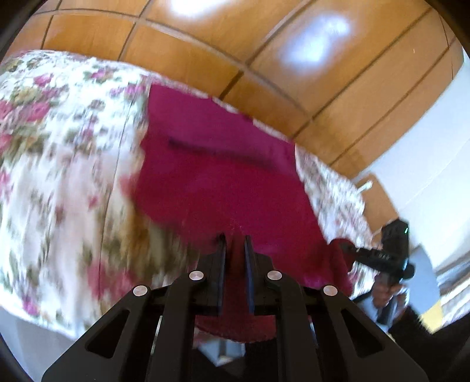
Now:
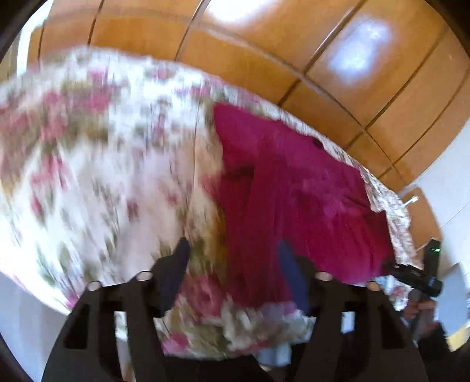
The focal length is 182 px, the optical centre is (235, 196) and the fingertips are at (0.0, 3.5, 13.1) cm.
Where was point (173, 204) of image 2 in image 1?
[93, 206]
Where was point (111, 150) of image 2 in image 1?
[45, 159]
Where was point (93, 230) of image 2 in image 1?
[31, 236]
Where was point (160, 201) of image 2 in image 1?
[82, 204]
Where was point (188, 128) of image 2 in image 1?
[116, 129]
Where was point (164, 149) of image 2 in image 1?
[89, 152]
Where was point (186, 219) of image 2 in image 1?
[104, 220]
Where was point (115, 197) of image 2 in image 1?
[46, 204]
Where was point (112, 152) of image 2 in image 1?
[45, 161]
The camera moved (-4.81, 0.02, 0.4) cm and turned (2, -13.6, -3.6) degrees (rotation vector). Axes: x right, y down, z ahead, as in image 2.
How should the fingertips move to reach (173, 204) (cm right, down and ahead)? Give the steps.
Match in image 1: (93, 206)
Lens distortion: too large to triangulate
Depth ≈ 17.3 cm
Right of the camera ≈ -6.1 cm
Down from the camera ≈ 0.8 cm
From the fingertips = (right, down, depth) - fingertips = (-6.1, 0.8, 17.3) - (0.0, 3.5, 13.1) = (-6.1, -2.7, 4.2) cm
Is that point where the fingertips would close? no
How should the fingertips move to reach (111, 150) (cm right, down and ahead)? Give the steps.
Match in image 1: (45, 159)
Lens distortion: too large to triangulate
Depth ≈ 16.7 cm
Right of the camera ≈ -14.1 cm
Down from the camera ≈ -5.3 cm
From the fingertips = (right, down, depth) - fingertips = (-14.1, -5.3, 16.7) - (0.0, 3.5, 13.1) = (-14.1, -8.8, 3.6) cm
Is that point where the fingertips would close? no
